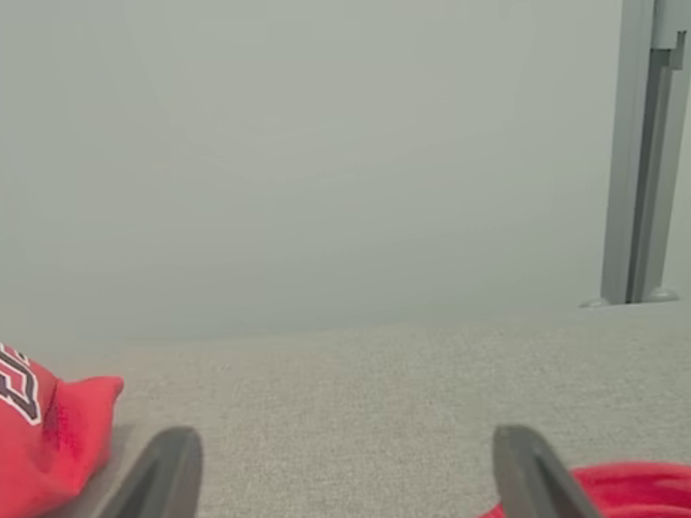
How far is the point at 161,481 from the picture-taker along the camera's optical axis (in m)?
0.091

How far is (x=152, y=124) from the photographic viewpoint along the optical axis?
2.450 feet

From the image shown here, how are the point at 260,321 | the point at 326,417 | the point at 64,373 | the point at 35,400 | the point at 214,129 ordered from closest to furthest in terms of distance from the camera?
the point at 35,400, the point at 326,417, the point at 64,373, the point at 214,129, the point at 260,321

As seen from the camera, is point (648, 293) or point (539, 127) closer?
point (539, 127)

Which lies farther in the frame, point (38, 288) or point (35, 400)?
point (38, 288)

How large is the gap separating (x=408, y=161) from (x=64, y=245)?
1.187 feet

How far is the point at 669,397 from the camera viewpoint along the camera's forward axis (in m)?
0.352

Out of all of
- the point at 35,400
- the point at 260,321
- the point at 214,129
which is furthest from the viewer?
the point at 260,321

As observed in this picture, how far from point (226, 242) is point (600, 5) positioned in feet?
1.401

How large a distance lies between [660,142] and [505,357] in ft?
1.504

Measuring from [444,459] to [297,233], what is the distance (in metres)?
0.491

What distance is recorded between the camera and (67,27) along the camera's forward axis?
28.05 inches

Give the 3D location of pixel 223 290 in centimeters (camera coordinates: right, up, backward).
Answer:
(-12.9, -3.5, -80.9)

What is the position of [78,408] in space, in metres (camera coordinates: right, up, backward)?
(-0.123, -0.070, -0.346)

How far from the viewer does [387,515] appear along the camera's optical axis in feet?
0.947

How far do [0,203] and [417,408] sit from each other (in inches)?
22.26

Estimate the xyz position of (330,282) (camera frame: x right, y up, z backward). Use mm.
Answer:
(-14, -27, -811)

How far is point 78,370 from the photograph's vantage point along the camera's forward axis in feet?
1.541

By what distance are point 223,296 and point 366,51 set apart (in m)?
0.290

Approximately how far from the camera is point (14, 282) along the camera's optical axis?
0.796 meters

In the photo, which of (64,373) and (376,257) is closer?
(64,373)

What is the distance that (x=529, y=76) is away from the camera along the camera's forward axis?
2.432ft

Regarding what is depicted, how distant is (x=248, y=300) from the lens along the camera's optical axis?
814 mm
